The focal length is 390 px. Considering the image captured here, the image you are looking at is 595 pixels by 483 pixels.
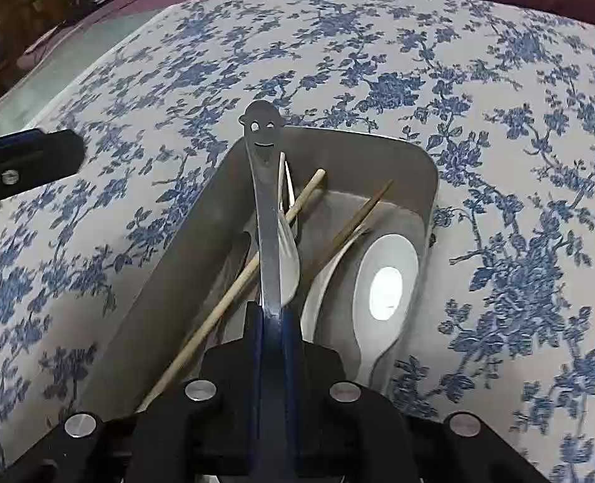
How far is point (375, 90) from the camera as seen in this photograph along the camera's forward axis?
326 mm

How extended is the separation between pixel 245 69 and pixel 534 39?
0.35 meters

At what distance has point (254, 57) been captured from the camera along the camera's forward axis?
0.41 m

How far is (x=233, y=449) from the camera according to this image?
68 millimetres

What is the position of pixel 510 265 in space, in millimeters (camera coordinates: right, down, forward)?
(128, 16, 206)

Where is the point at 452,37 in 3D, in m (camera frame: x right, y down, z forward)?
(0.179, -0.226, 0.366)

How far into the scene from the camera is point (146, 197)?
29.3cm

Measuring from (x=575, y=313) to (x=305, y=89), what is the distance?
29.3cm

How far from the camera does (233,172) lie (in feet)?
0.76

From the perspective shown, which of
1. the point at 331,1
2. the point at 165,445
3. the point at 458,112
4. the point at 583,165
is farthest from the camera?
the point at 331,1

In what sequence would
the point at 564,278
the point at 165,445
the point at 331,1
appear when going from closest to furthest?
the point at 165,445, the point at 564,278, the point at 331,1

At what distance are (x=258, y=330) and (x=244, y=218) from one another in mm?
155

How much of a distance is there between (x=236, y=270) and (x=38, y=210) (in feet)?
0.78

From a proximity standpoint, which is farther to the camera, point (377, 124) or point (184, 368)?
point (377, 124)

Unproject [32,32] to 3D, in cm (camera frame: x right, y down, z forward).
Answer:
(-113.7, -89.8, 119.4)

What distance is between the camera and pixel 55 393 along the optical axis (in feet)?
0.67

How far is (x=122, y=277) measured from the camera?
25.3 cm

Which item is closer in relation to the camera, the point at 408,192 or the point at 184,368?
the point at 184,368

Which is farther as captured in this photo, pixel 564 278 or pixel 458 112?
pixel 458 112

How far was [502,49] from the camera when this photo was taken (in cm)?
34.2

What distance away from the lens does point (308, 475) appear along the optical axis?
7.0cm

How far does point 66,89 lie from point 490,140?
58.2 centimetres

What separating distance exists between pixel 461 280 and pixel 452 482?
163 millimetres
